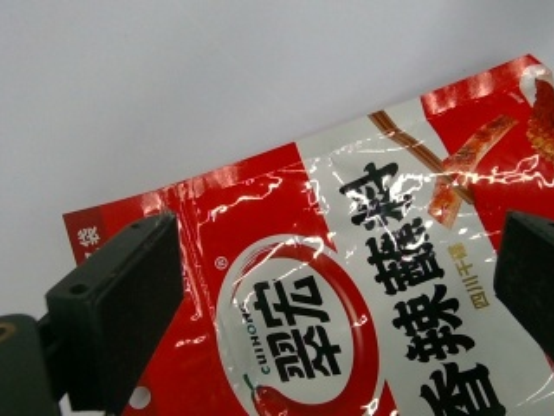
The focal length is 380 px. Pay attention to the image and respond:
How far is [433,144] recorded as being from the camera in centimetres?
15.2

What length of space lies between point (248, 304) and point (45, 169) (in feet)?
0.404

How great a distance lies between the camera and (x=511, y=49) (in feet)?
0.570

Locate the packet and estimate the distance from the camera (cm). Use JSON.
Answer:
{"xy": [380, 286], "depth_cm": 15.2}

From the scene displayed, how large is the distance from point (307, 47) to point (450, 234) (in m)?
0.114

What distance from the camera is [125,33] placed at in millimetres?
204

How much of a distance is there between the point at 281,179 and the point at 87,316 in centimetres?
11.3

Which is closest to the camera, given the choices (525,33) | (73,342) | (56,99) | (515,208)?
(73,342)

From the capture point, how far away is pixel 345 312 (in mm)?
152

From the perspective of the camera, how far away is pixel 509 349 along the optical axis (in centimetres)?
13.4

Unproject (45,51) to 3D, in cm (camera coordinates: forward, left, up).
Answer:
(20.7, 12.4, 8.4)

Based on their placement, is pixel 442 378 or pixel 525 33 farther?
pixel 525 33

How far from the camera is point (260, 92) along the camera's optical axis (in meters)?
0.186

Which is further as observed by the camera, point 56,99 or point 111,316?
point 56,99

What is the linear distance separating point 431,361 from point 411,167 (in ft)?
0.255

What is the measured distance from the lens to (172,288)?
0.092m

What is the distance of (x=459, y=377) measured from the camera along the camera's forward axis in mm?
139

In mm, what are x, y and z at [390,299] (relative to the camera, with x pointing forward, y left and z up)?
(150, -46, -37)
